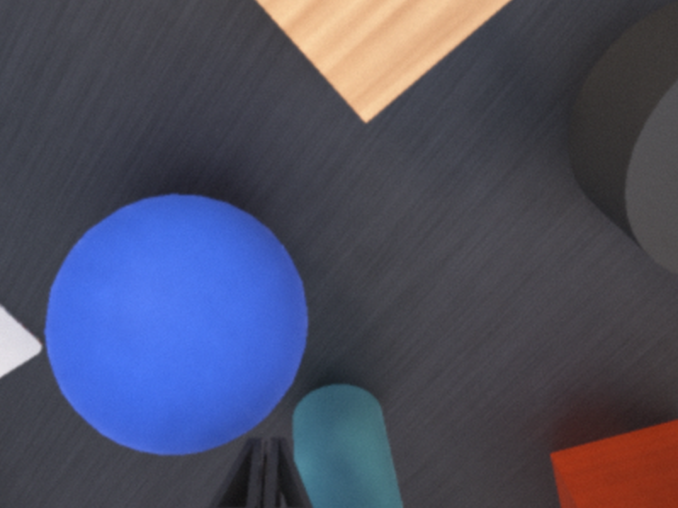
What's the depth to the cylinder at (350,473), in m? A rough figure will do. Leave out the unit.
0.16
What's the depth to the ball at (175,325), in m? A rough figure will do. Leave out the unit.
0.11
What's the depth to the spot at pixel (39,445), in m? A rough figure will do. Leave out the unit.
0.19
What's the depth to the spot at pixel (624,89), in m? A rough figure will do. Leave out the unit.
0.14
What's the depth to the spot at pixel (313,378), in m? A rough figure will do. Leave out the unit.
0.19
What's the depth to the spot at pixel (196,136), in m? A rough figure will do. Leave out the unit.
0.15
